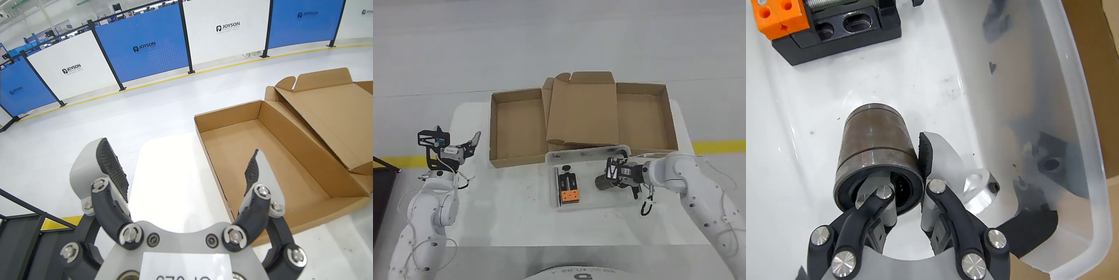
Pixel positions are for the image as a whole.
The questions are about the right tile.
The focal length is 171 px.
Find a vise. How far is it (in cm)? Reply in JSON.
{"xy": [816, 16], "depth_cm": 12.7}
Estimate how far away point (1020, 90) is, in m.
0.11
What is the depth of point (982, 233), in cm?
7.3
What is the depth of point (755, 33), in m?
0.14
